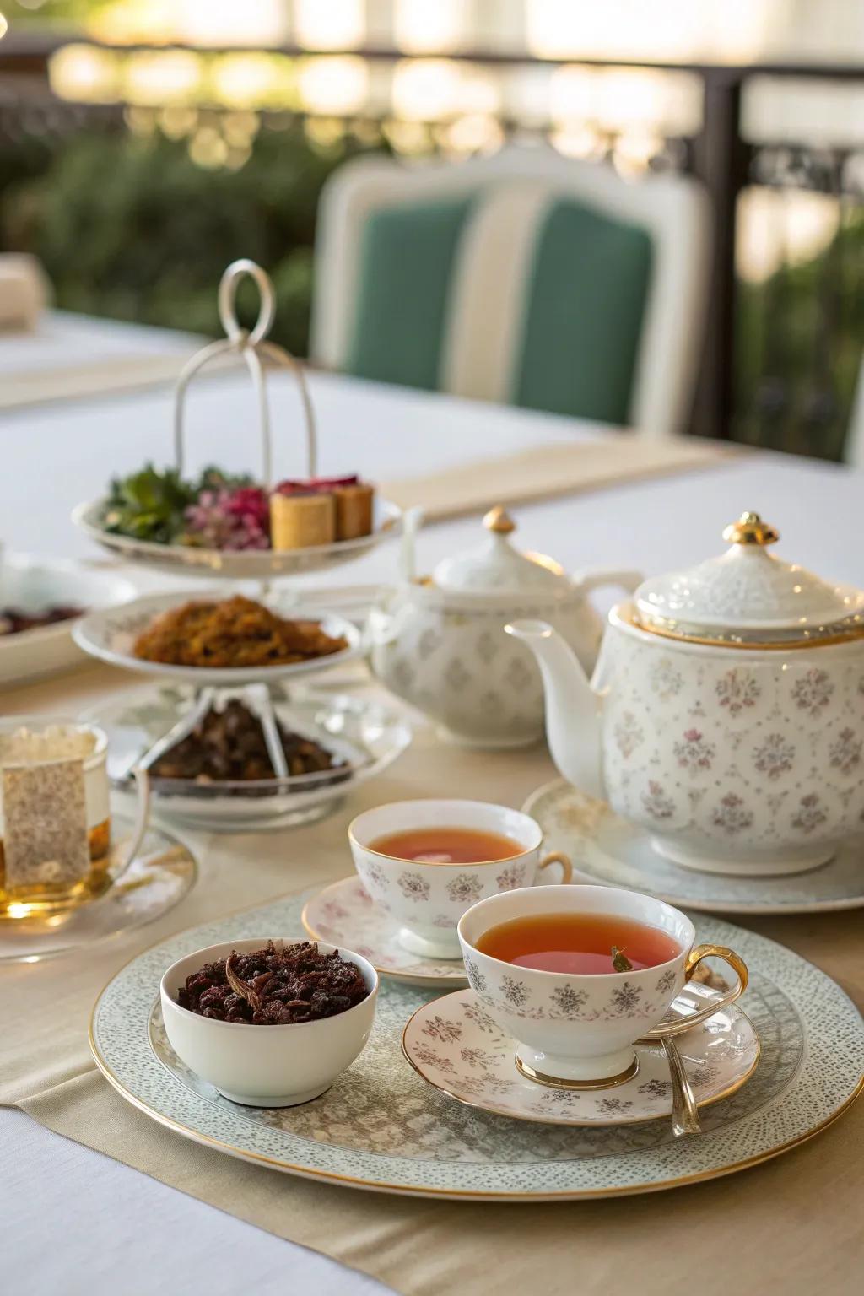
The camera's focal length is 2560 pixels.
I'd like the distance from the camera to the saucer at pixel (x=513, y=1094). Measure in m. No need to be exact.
1.06
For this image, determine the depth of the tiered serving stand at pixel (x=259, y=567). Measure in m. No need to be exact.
1.38
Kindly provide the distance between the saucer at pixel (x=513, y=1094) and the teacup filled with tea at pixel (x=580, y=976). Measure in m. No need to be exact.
0.06
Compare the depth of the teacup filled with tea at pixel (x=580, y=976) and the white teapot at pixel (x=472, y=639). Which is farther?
white teapot
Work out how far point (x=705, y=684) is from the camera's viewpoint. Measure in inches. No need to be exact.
48
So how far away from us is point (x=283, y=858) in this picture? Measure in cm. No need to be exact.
129
